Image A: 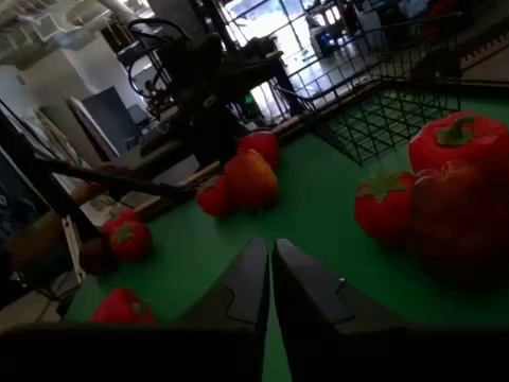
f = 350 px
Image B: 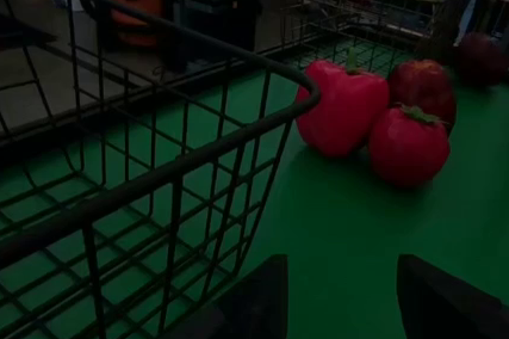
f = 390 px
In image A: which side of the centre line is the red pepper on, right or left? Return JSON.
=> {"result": "left"}
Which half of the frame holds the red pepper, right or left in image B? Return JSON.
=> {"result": "right"}
